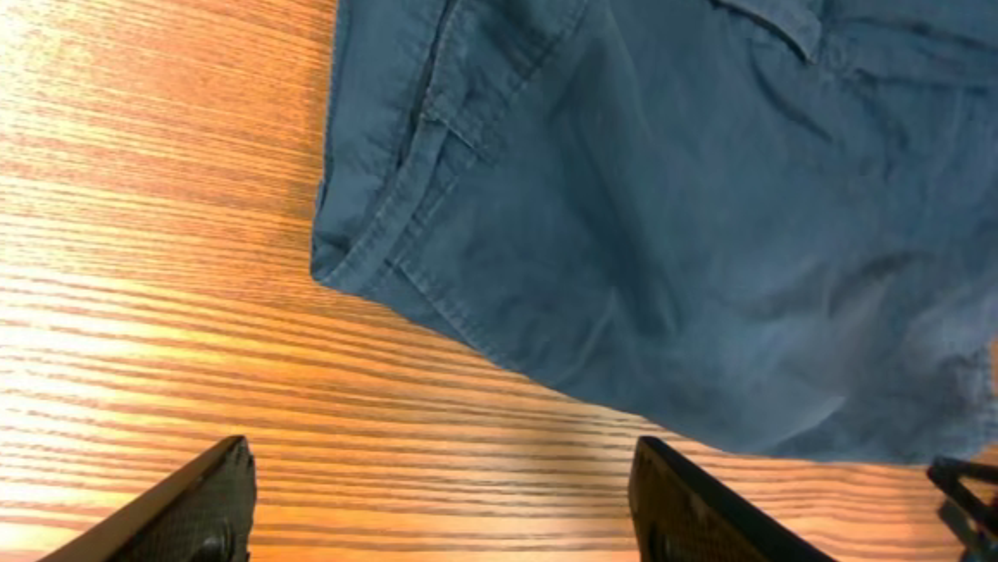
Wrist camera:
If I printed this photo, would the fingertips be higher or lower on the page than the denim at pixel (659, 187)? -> lower
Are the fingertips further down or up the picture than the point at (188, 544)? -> up
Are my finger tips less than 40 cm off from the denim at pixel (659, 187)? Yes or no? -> yes
